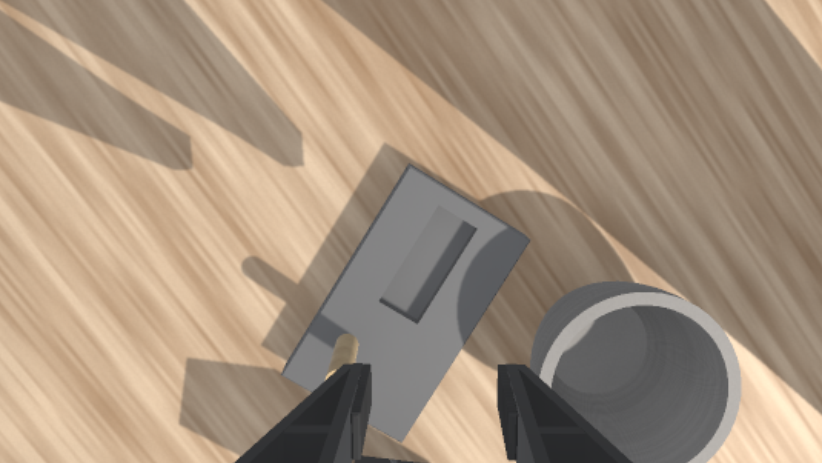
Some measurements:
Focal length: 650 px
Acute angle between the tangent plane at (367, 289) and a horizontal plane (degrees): 0
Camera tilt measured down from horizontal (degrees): 80
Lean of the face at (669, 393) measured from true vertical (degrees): 14
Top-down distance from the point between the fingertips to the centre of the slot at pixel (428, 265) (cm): 1.0
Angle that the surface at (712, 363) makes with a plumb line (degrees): 4
